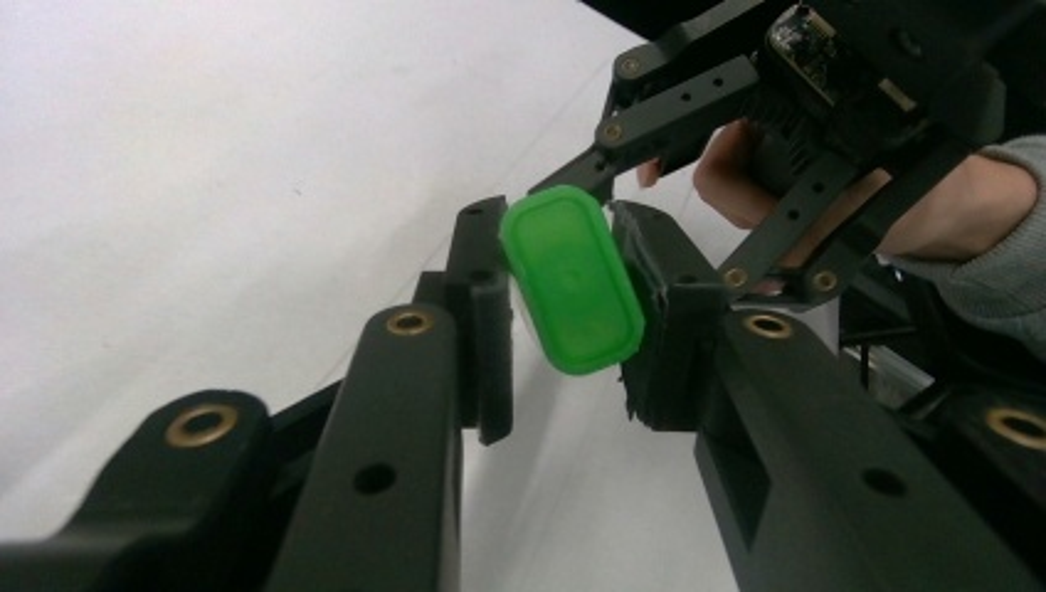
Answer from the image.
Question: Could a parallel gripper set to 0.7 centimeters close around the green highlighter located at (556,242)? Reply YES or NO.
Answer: NO

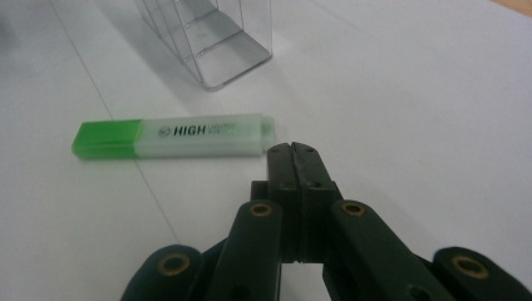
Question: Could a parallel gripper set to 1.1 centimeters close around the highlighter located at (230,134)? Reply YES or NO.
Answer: NO

